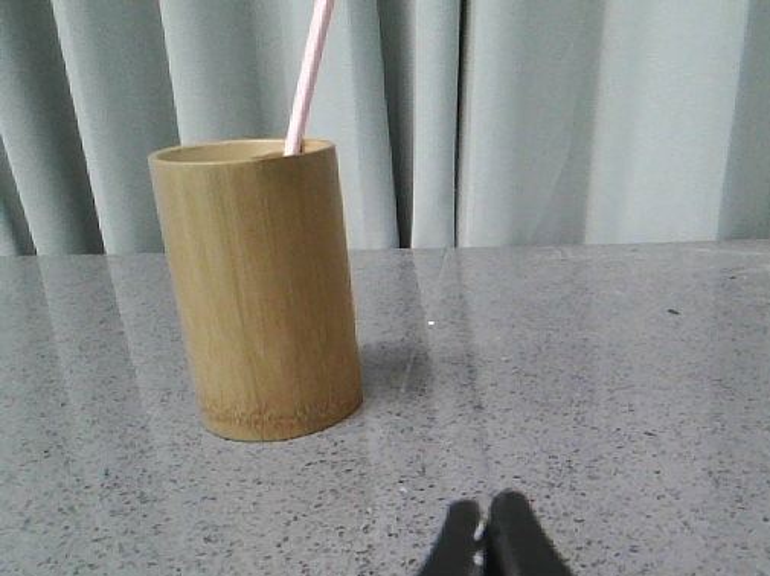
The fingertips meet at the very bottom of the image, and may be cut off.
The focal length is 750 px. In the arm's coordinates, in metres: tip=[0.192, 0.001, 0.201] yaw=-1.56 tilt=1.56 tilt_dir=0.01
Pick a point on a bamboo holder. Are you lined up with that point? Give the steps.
Bamboo holder: pixel (261, 291)
Going straight down, the gripper lands: below the image
Offset right in the image ≈ -0.100 m
Offset up in the image ≈ 0.210 m
Image right, in the arm's axes = (cos(yaw), sin(yaw)) = (cos(-1.56), sin(-1.56)) = (0.011, -1.000)
Image up, in the arm's axes = (-sin(yaw), cos(yaw)) = (1.000, 0.011)
Move = offset right × image right + offset up × image up = -0.100 × (0.011, -1.000) + 0.210 × (1.000, 0.011) = (0.209, 0.102) m
Target = tip + move = (0.192, 0.001) + (0.209, 0.102) = (0.401, 0.103) m
Length of the move = √(0.209² + 0.102²) = 0.233 m
Lined up (within 0.02 m)? 0.233 ≥ 0.02, so no
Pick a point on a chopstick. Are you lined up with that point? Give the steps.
Chopstick: pixel (307, 78)
Going straight down, the gripper lands: below the image
Offset right in the image ≈ -0.084 m
Offset up in the image ≈ 0.293 m
Image right, in the arm's axes = (cos(yaw), sin(yaw)) = (cos(-1.56), sin(-1.56)) = (0.011, -1.000)
Image up, in the arm's axes = (-sin(yaw), cos(yaw)) = (1.000, 0.011)
Move = offset right × image right + offset up × image up = -0.084 × (0.011, -1.000) + 0.293 × (1.000, 0.011) = (0.292, 0.087) m
Target = tip + move = (0.192, 0.001) + (0.292, 0.087) = (0.484, 0.088) m
Length of the move = √(0.292² + 0.087²) = 0.305 m
Lined up (within 0.02 m)? 0.305 ≥ 0.02, so no
